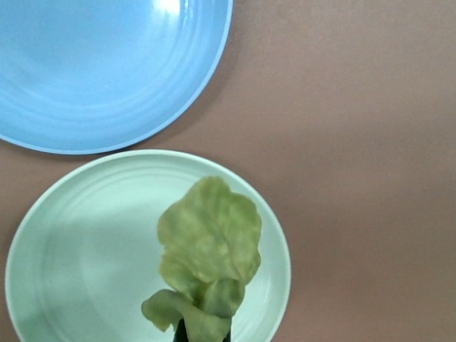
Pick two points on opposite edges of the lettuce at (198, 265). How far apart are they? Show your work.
Actual span ≈ 5.9 cm
Edge pixels: (171, 325), (232, 191)
Span in the image = sqrt((232 - 171)^2 + (325 - 191)^2) = 147 px
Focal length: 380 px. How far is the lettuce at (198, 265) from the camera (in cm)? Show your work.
Depth = focal length * actual span / span in the image = 380 * 5.9 / 147 = 15.3 cm
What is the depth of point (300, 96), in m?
0.279
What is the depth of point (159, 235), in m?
0.155
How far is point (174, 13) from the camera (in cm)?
24.3
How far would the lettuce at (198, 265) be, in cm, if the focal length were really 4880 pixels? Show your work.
Depth = focal length * actual span / span in the image = 4880 * 5.9 / 147 = 195.9 cm
